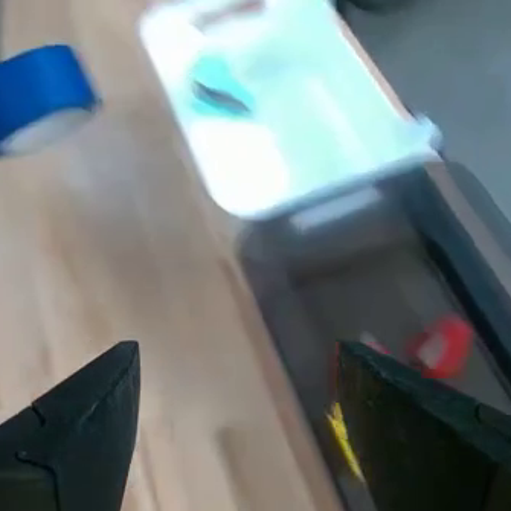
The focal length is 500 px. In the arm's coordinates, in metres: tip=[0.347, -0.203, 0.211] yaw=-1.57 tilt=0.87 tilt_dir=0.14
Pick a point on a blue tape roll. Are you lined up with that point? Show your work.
Blue tape roll: pixel (25, 101)
Going straight down, the gripper lands at: (271, 475)
Error right in the picture ≈ -0.089 m
Error up in the picture ≈ 0.125 m
Picture right, in the arm's axes = (cos(yaw), sin(yaw)) = (cos(-1.57), sin(-1.57)) = (0.001, -1.000)
Picture up, in the arm's axes = (-sin(yaw), cos(yaw)) = (1.000, 0.001)
Move = error right × picture right + error up × picture up = -0.089 × (0.001, -1.000) + 0.125 × (1.000, 0.001) = (0.125, 0.089) m
New position = tip + move = (0.347, -0.203) + (0.125, 0.089) = (0.472, -0.114) m
Length of the move = √(0.125² + 0.089²) = 0.153 m
Lined up (within 0.02 m)? 0.153 ≥ 0.02, so no
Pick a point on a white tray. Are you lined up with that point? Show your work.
White tray: pixel (322, 139)
Going straight down, the gripper lands at: (271, 475)
Error right in the picture ≈ 0.055 m
Error up in the picture ≈ 0.243 m
Picture right, in the arm's axes = (cos(yaw), sin(yaw)) = (cos(-1.57), sin(-1.57)) = (0.001, -1.000)
Picture up, in the arm's axes = (-sin(yaw), cos(yaw)) = (1.000, 0.001)
Move = error right × picture right + error up × picture up = 0.055 × (0.001, -1.000) + 0.243 × (1.000, 0.001) = (0.243, -0.055) m
New position = tip + move = (0.347, -0.203) + (0.243, -0.055) = (0.590, -0.258) m
Length of the move = √(0.243² + (-0.055)²) = 0.249 m
Lined up (within 0.02 m)? 0.249 ≥ 0.02, so no
